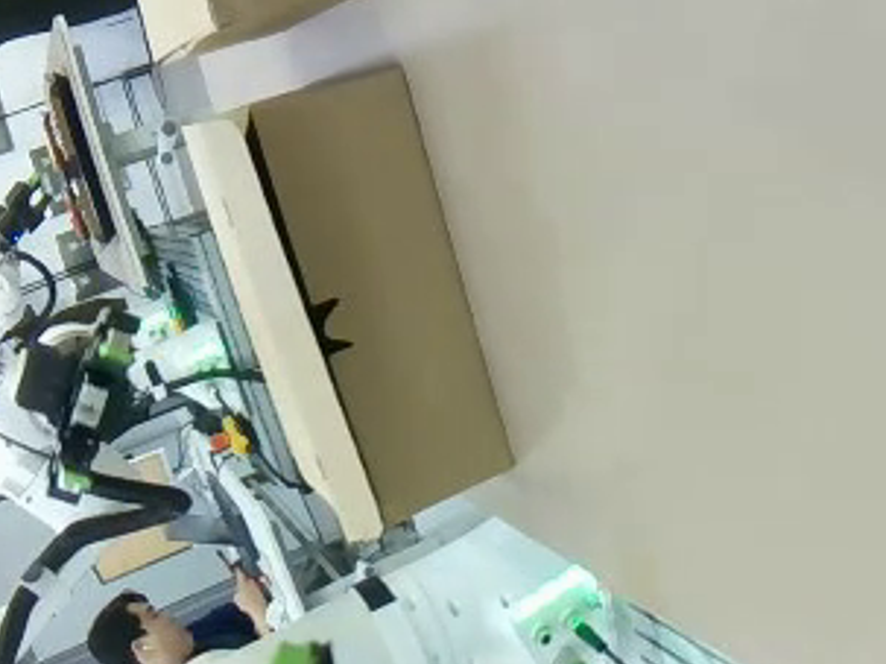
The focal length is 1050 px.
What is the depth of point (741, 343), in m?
0.376
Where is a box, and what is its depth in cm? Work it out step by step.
Pixel: (317, 185)
Endpoints: (289, 96), (426, 507)
Span in the image = √((426 − 289)² + (507 − 96)²) = 433 px
True span ≈ 24.0 cm
Distance = focal length × true span / span in the image = 1050 × 24.0 / 433 = 58.2 cm
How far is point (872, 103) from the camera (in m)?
0.276
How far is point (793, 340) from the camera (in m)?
0.347
